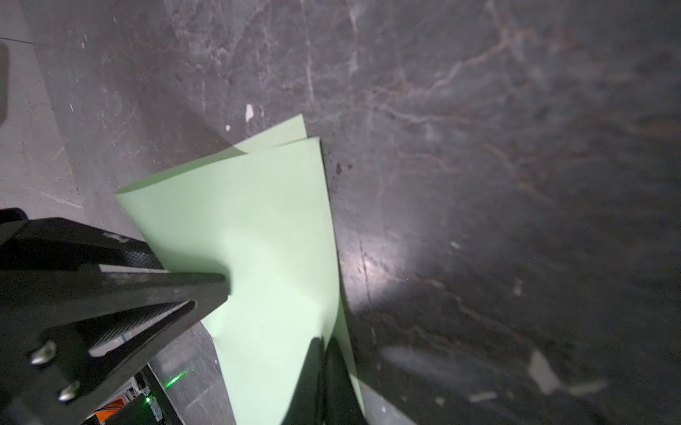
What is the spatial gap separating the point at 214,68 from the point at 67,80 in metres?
0.291

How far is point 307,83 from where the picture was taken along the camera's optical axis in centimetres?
7.2

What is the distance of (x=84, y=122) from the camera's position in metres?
0.254

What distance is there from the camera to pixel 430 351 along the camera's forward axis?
0.069 m

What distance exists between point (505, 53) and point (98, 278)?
0.140m

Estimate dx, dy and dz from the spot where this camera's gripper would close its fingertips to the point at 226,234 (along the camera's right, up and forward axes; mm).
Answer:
(-47, 40, 20)

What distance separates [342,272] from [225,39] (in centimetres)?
9.1

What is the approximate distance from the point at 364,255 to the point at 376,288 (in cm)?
1.1

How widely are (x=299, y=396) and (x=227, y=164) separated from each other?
3.28 inches

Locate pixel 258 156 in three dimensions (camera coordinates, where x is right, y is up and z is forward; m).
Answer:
(-0.026, 0.020, 0.092)

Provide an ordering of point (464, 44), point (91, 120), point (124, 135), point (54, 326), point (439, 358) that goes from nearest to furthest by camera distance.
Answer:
point (464, 44), point (439, 358), point (54, 326), point (124, 135), point (91, 120)

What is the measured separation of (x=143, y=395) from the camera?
0.379 meters

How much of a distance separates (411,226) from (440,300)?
0.020 metres

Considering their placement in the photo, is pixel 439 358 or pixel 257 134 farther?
pixel 257 134

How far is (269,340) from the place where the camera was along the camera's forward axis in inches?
4.73

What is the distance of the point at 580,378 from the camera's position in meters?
0.050

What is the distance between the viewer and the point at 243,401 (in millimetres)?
161

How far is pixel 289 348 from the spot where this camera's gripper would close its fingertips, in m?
0.026

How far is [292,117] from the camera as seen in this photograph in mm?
79

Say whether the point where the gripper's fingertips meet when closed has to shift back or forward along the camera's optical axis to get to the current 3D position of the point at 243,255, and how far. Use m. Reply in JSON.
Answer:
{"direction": "forward", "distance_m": 0.018}

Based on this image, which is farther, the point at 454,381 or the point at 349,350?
the point at 349,350

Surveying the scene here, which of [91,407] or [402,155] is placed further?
[91,407]

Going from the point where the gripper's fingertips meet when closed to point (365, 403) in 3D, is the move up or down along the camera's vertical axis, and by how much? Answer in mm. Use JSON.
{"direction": "down", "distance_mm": 19}

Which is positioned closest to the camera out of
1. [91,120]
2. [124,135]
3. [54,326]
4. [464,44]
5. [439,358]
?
[464,44]

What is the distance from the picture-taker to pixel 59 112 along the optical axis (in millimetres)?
325

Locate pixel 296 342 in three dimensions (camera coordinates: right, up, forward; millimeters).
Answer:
(-14, -55, 108)

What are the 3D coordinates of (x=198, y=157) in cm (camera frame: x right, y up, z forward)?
(-6.6, 2.7, 12.3)
